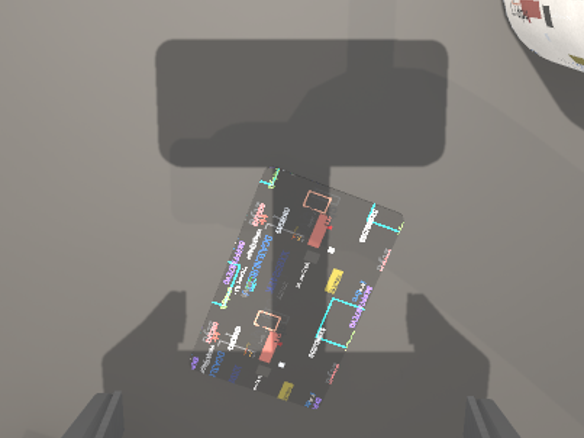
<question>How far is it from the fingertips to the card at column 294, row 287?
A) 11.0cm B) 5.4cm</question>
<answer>A</answer>
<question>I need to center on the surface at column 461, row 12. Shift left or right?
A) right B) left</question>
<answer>A</answer>
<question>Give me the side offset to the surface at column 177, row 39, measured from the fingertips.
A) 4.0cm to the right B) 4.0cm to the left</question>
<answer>B</answer>
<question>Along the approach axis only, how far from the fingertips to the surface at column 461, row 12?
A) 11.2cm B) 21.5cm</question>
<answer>A</answer>
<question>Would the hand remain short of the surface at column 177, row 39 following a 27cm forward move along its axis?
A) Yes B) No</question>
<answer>B</answer>
